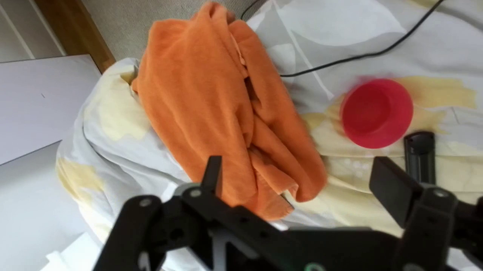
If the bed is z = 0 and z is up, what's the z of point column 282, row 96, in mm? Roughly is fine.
28 mm.
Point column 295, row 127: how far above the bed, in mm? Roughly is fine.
23 mm.
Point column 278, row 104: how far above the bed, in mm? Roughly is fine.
25 mm.
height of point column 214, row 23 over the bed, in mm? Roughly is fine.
0 mm.
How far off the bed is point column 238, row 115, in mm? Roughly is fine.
64 mm.
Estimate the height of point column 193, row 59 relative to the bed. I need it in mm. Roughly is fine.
39 mm.
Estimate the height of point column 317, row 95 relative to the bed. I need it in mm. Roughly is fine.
0 mm.
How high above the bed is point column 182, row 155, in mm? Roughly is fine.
53 mm.
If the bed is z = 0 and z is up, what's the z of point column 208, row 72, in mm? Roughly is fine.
51 mm.
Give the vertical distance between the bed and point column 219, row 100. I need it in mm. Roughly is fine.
63 mm.
